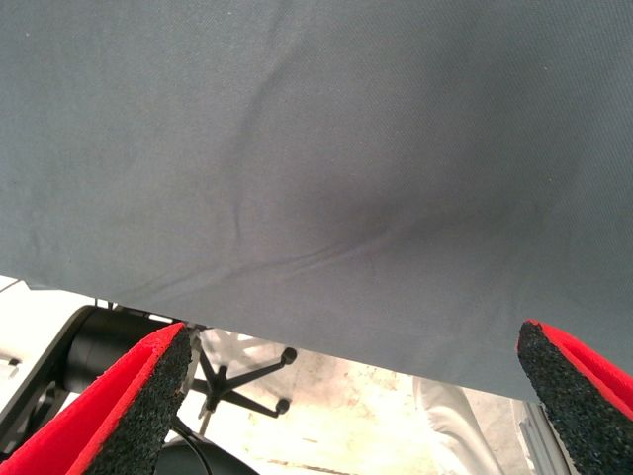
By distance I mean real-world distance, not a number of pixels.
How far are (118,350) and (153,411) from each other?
513mm

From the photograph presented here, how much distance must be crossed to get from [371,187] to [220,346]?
1.723 m

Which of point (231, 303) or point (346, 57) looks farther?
point (231, 303)

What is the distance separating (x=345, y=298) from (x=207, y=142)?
0.118 meters

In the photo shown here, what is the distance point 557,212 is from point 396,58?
110 millimetres

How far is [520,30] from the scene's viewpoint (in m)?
0.145

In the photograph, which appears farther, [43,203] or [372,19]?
[43,203]

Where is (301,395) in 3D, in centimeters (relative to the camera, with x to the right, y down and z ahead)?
(-8.6, 76.4, 193.3)

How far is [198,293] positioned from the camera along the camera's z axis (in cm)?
23.9

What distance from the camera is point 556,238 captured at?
19.6 cm

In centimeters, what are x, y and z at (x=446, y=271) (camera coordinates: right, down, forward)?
(7.2, 1.5, 21.4)

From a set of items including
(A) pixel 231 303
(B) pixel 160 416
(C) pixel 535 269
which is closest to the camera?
(B) pixel 160 416

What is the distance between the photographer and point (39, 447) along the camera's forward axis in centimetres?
6.0

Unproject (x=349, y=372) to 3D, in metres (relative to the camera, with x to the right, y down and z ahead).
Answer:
(0.148, 0.601, 1.794)

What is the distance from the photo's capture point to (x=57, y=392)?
504mm

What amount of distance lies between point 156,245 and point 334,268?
103 mm

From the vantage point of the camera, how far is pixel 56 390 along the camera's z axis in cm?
50.0

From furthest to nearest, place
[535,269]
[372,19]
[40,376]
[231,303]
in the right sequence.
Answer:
[40,376] → [231,303] → [535,269] → [372,19]

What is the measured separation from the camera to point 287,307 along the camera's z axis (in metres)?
0.239

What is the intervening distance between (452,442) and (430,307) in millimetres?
1058

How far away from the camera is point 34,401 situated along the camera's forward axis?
1.492 ft

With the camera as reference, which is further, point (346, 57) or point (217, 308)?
point (217, 308)

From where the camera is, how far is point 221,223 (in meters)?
0.208
